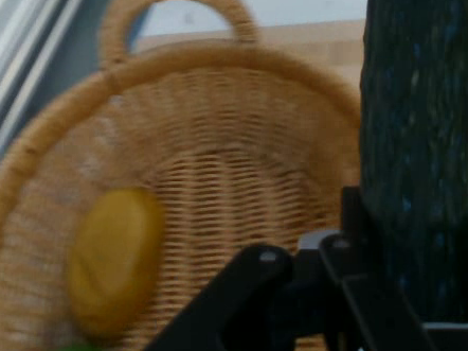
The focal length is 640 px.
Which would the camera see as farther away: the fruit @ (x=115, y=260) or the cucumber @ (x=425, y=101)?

fruit

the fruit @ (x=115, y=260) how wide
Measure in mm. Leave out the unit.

54

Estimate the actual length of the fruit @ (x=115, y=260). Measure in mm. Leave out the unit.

88

